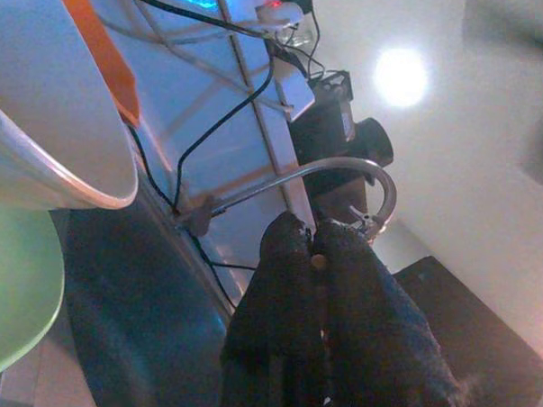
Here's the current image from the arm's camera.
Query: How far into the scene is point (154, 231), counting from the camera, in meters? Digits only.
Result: 0.530
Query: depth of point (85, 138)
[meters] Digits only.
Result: 0.178
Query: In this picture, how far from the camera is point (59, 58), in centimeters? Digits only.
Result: 18.2
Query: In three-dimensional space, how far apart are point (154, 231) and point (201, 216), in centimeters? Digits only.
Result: 7.1
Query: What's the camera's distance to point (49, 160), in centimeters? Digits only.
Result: 10.0
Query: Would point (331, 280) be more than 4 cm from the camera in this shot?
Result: Yes.
